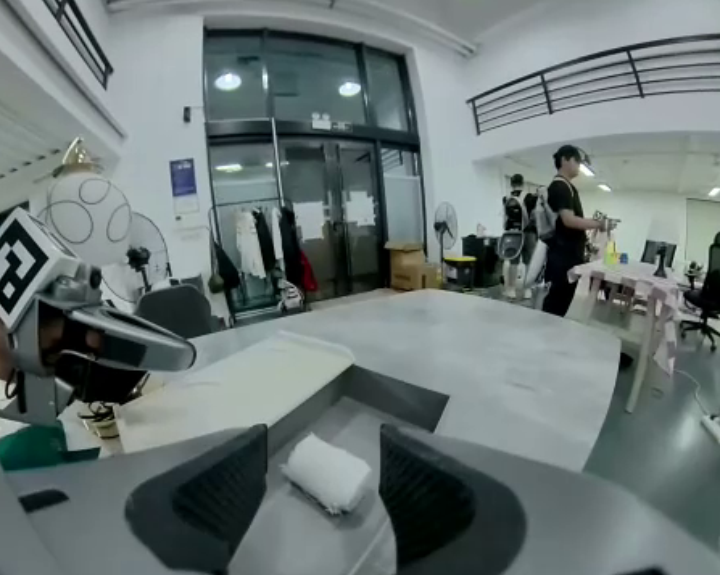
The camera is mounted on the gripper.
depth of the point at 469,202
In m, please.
4.39 m.
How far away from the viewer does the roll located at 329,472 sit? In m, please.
0.16 m.
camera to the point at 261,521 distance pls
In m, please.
0.13 m.
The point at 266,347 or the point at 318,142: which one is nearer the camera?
The point at 266,347.
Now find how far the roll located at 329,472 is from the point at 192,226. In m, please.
3.04 m.
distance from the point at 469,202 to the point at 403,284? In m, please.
2.17 m.
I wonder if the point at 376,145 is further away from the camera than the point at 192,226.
Yes.
